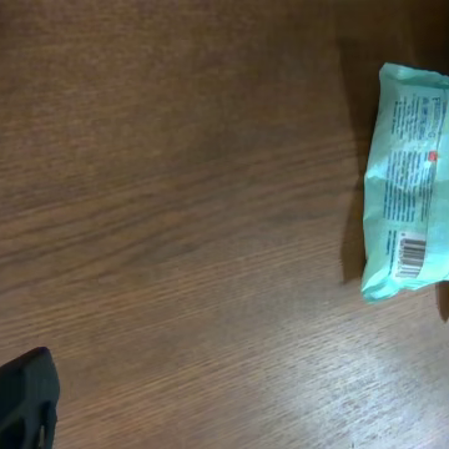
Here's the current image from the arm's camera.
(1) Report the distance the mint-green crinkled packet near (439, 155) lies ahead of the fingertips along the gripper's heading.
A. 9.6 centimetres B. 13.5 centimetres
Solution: B. 13.5 centimetres
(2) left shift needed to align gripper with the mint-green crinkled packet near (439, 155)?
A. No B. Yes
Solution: A. No
